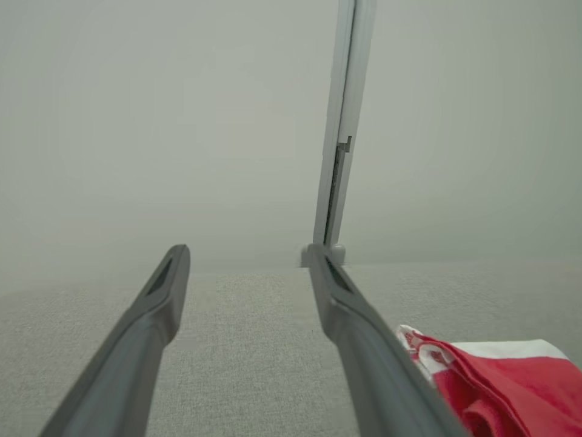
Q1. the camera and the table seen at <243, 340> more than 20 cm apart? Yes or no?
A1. yes

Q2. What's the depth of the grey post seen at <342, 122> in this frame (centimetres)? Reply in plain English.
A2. From the viewpoint of this photo, the grey post seen at <342, 122> is 67.8 cm away.

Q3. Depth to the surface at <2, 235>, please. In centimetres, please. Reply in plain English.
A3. The surface at <2, 235> lies at roughly 59.3 cm from the camera.

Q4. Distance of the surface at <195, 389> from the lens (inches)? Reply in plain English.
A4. Measured from the camera, the surface at <195, 389> is 8.8 in away.

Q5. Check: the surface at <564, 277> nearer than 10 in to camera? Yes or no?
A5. no

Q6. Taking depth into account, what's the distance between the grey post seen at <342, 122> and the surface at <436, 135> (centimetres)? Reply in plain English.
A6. The real-world distance between the grey post seen at <342, 122> and the surface at <436, 135> is approximately 22.6 cm.

